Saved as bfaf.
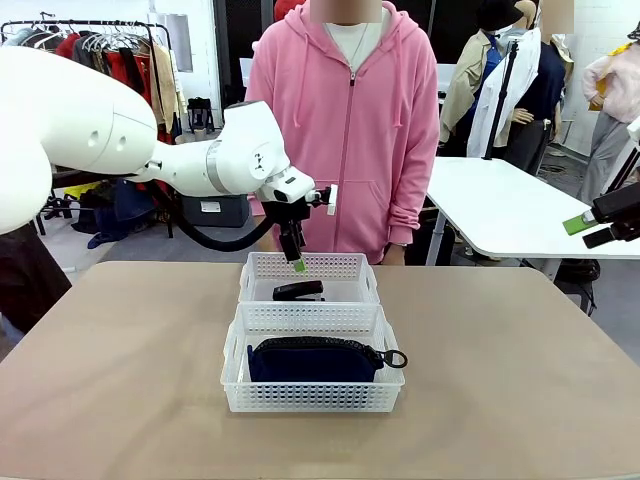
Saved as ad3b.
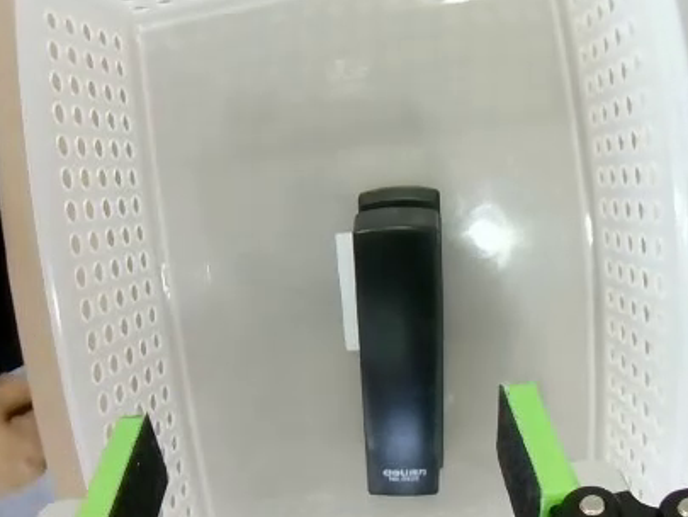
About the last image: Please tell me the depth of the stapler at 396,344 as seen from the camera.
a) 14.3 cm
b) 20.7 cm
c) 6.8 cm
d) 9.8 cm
b) 20.7 cm
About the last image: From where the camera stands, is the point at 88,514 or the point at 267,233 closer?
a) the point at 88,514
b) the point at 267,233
a) the point at 88,514
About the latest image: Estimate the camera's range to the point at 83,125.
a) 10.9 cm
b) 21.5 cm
b) 21.5 cm
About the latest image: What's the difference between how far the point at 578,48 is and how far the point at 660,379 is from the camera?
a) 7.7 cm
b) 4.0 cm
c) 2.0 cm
b) 4.0 cm
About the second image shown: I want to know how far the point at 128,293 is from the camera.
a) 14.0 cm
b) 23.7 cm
b) 23.7 cm
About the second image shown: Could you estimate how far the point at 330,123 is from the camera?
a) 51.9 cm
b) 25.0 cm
b) 25.0 cm
